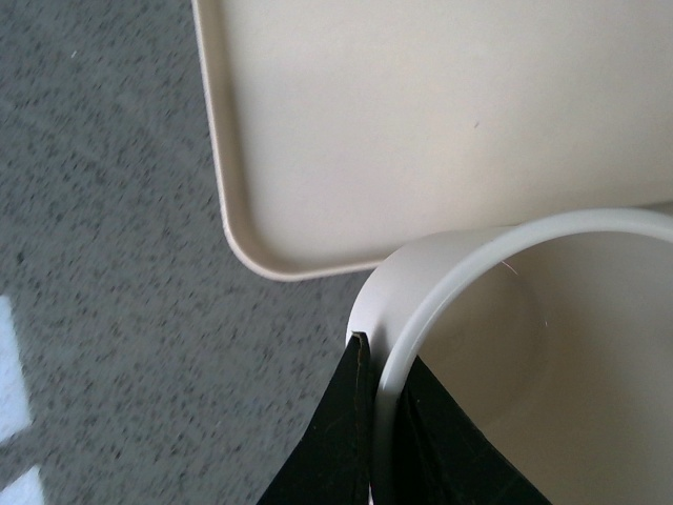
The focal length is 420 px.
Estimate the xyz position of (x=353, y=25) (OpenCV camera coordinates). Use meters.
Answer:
(0.010, -0.130, 0.232)

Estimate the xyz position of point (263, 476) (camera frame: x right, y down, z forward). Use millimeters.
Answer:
(-37, 112, 215)

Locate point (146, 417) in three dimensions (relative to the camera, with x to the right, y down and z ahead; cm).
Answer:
(-9.5, 8.0, 21.1)

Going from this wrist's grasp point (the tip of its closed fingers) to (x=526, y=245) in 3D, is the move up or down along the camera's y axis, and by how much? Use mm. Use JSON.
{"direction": "up", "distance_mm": 24}

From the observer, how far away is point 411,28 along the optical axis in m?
0.234

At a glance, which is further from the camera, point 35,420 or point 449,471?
point 35,420

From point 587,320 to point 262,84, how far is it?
19.1 centimetres

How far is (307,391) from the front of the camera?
0.219 m

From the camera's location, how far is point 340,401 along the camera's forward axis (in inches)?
2.91

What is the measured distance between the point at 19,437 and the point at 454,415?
0.753 feet

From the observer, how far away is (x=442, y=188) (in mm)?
229

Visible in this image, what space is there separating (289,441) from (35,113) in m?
0.217

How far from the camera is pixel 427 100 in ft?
0.758

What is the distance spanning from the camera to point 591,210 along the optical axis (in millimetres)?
71

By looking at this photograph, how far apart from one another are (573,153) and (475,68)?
7.3cm

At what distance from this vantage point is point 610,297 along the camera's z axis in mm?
128

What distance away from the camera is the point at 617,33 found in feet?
0.797

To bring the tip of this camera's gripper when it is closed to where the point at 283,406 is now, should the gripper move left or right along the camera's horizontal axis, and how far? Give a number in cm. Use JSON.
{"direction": "left", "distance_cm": 3.6}

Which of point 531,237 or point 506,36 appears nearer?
point 531,237

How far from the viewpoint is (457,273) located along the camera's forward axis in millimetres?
71

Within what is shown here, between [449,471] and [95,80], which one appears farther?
[95,80]

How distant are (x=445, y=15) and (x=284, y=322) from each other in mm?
193

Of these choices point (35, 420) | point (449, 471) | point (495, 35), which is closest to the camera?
point (449, 471)

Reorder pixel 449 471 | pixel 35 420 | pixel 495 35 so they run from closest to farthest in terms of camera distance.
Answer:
pixel 449 471
pixel 35 420
pixel 495 35

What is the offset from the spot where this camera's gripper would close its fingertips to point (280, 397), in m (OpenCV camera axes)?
(-0.037, 0.050, 0.116)

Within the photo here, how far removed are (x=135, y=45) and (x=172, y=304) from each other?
0.141 metres

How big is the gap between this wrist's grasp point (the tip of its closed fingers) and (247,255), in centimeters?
12.3
